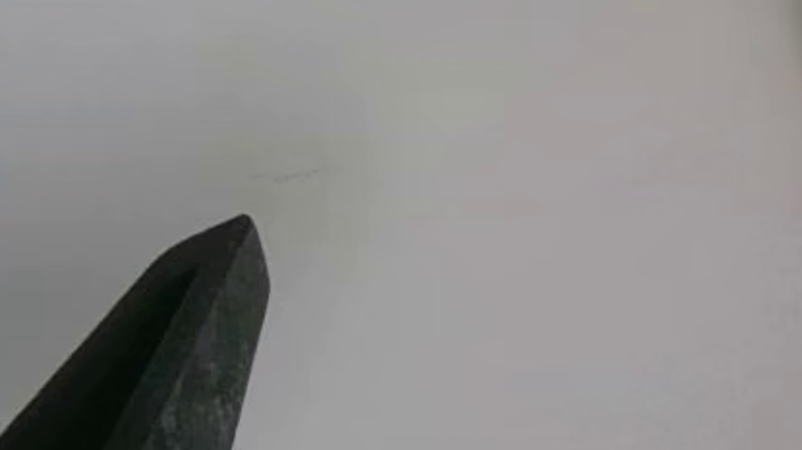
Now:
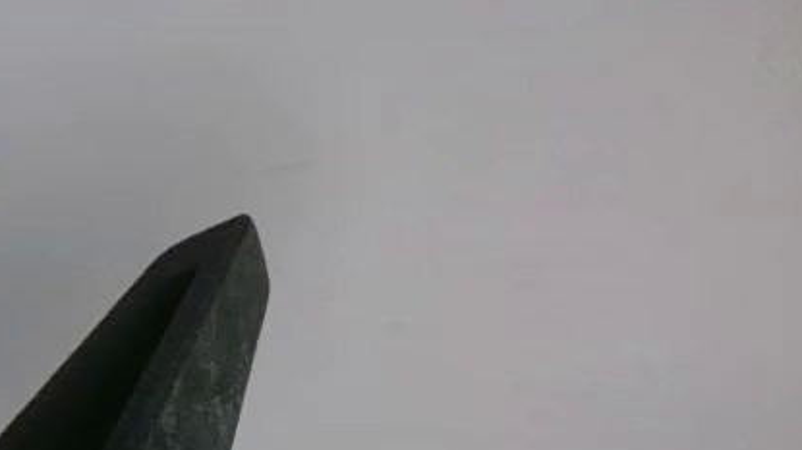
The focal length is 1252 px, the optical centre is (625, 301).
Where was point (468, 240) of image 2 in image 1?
[500, 246]
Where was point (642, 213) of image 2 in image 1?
[687, 217]
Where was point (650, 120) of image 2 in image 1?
[696, 116]
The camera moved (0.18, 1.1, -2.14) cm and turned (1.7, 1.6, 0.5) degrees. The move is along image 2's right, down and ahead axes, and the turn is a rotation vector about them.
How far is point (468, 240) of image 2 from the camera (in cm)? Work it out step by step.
Same point in image 1: (500, 246)
Lens distortion: small
Without the rotation = (500, 246) rotated by (-1.7, -1.6, -0.5) degrees = (464, 284)
Disparity in y = 284 - 240 = 44 px
Pixels from centre = 284 - 301 = -17 px
Depth = (focal length · move down - pixels from centre · move ahead) / disparity = (1252 · 1.1 - (-17) · (-2.14)) / 44 = (1377.2 - 36.38) / 44 = 1340.82 / 44 = 30.5 cm
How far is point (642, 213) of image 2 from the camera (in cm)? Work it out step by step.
Same point in image 1: (687, 217)
Lens distortion: small
Without the rotation = (687, 217) rotated by (-1.7, -1.6, -0.5) degrees = (651, 254)
Disparity in y = 254 - 213 = 41 px
Pixels from centre = 254 - 301 = -47 px
Depth = (focal length · move down - pixels from centre · move ahead) / disparity = (1252 · 1.1 - (-47) · (-2.14)) / 41 = (1377.2 - 100.58) / 41 = 1276.62 / 41 = 31.1 cm
